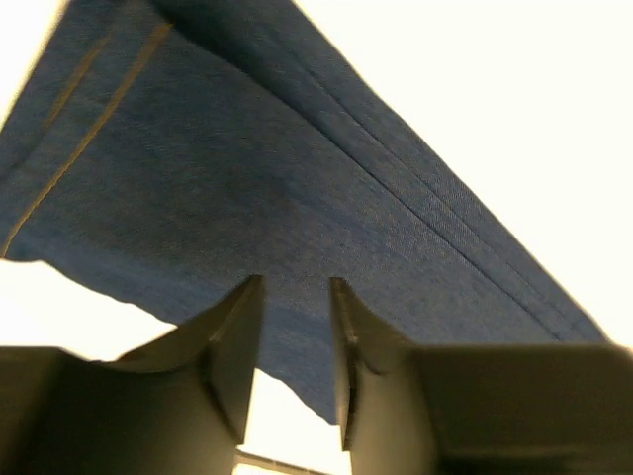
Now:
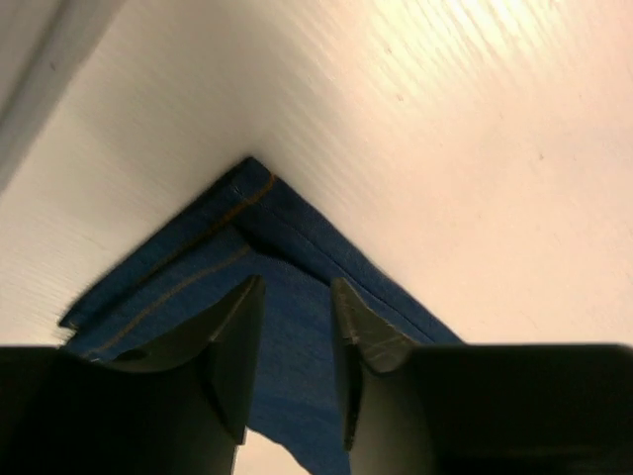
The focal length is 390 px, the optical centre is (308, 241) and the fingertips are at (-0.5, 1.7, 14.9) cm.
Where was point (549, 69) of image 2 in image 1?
out of view
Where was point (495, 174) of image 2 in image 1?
out of view
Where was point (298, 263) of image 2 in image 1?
[246, 66]
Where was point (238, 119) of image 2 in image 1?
out of view
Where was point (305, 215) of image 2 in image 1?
out of view
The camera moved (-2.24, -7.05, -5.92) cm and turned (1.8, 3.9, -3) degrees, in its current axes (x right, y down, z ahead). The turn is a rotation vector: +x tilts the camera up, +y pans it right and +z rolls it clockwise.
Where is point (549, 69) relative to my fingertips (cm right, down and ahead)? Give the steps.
Same point in image 1: out of view, so can't triangulate
Depth by eye ≈ 14.0 cm
Right of the camera ≈ 8.8 cm
Down from the camera ≈ -6.3 cm
From the fingertips = (right, down, depth) - fingertips = (8.8, -6.3, 14.0) - (-0.5, 1.7, 14.9) = (9.3, -8.0, -0.9) cm
Would closing now pinch that exact spot? no
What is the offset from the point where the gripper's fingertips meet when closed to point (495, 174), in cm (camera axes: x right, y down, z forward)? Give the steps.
Same point in image 1: out of view, so can't triangulate
Depth by eye ≈ 16.9 cm
Right of the camera = (x - centre x) * depth / focal length = (495 - 308) * 16.9 / 390 = 8.1 cm
Down from the camera = (y - centre y) * depth / focal length = (174 - 241) * 16.9 / 390 = -2.9 cm
From the fingertips = (right, down, depth) - fingertips = (8.1, -2.9, 16.9) - (-0.5, 1.7, 14.9) = (8.6, -4.6, 2.0) cm
Would closing now pinch that exact spot? no
